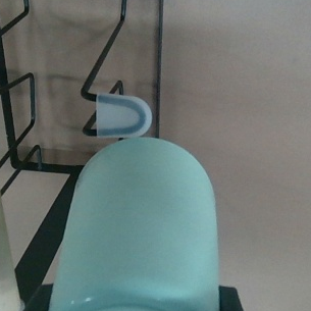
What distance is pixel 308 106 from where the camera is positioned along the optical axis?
0.319 m

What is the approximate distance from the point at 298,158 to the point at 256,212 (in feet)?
0.215

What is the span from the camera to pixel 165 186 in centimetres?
16.1

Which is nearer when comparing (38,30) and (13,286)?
(13,286)

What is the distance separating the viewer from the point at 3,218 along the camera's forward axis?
183mm

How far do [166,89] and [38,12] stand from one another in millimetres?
115

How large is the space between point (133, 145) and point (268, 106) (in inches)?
6.98

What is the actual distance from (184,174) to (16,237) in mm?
292

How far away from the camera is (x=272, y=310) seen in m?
0.426

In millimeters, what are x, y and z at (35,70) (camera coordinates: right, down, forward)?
(-99, -70, 328)

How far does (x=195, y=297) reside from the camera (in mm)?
122

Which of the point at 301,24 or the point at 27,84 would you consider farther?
the point at 27,84

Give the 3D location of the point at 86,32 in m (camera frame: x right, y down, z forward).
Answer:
(-0.054, -0.096, 0.310)

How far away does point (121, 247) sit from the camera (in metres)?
0.130

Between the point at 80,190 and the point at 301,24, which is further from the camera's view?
the point at 301,24

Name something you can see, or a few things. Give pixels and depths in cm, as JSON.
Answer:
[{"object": "sage-green plastic cup", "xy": [133, 273], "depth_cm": 12.1}]

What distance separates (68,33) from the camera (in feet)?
1.021

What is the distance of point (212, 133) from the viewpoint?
33.7 cm
